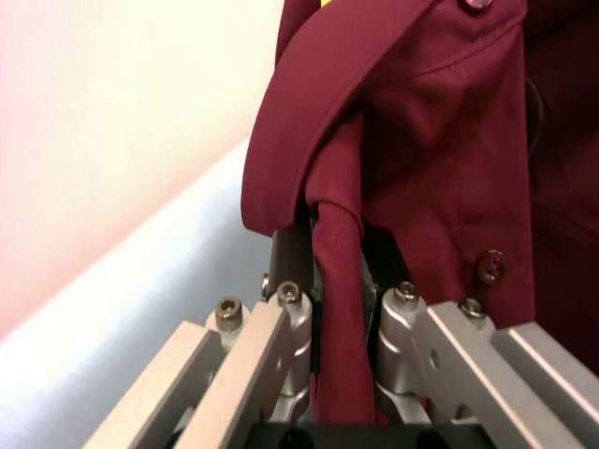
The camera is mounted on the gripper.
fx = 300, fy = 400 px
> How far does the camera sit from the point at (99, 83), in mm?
The point at (99, 83) sits about 381mm away.
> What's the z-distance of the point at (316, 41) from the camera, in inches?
The camera is 4.8in from the point at (316, 41).
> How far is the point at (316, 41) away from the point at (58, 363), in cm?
Around 31.4cm, point to point.
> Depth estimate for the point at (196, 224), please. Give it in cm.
38.4cm.
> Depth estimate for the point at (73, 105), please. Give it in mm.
I'd estimate 359mm.
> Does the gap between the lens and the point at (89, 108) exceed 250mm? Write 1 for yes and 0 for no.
1
